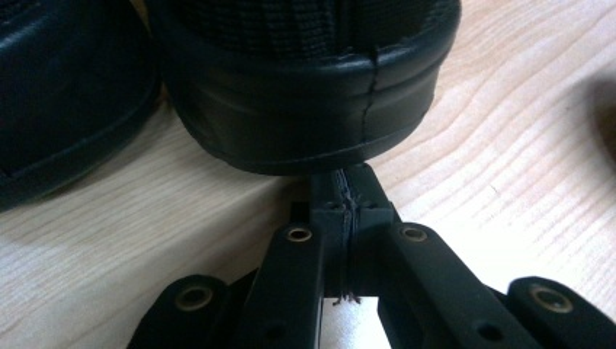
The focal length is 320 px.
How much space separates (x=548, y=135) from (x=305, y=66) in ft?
0.437

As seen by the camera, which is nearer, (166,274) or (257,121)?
(257,121)

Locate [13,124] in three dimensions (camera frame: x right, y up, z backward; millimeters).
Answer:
(-60, 10, -64)

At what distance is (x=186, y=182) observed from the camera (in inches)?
4.28

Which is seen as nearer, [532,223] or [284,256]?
[284,256]

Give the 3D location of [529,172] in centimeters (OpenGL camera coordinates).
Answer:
(9.1, 0.1, -12.9)

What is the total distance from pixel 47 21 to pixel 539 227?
0.162m

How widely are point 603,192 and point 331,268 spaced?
0.128 metres

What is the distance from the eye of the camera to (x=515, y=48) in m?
0.149

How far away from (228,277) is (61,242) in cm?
5.3

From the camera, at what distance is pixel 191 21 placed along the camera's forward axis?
2.19 inches

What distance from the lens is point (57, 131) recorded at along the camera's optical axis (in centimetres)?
7.1

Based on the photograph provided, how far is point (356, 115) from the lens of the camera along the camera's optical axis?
63 millimetres

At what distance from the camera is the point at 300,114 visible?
0.060m

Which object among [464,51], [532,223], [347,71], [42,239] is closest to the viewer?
[347,71]

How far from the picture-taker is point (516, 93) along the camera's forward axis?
141 millimetres

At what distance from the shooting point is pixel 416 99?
0.067 meters

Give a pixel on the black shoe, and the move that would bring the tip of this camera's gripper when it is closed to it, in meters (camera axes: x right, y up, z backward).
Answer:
(305, 109), offset (-0.010, 0.020, 0.054)
